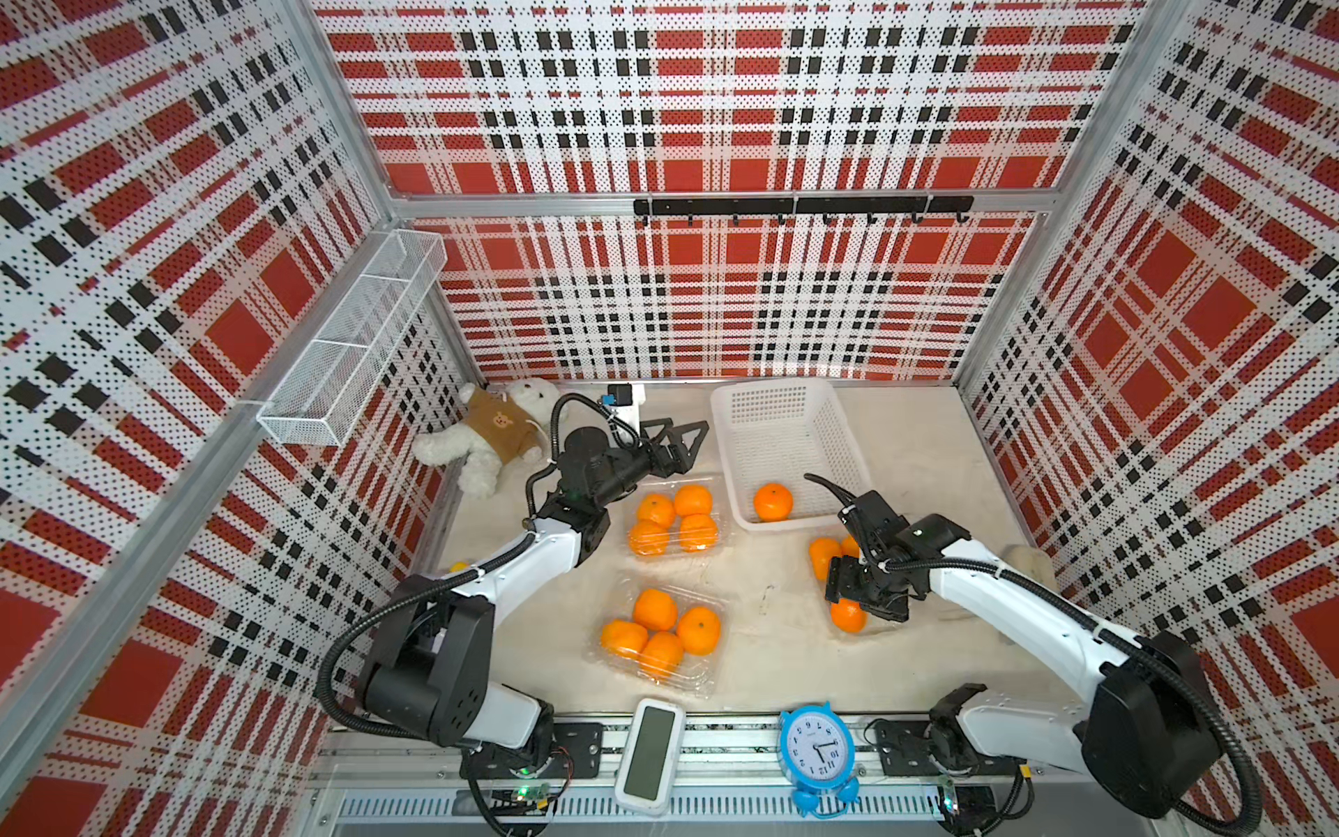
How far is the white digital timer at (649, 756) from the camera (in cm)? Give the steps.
Physical size ≈ 7.6 cm
Opposite edges: (622, 751), (676, 760)
Apparent size = sqrt((676 - 622)^2 + (760 - 751)^2) = 55 px
Focal length ≈ 510 px
Distance from the camera = focal length * physical size / apparent size = 510 * 7.6 / 55 = 70.5 cm
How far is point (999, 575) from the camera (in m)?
0.522
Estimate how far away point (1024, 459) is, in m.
1.052
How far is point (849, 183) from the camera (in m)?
0.909
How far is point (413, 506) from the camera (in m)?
1.012
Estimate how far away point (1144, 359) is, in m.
0.768
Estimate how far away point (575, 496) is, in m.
0.672
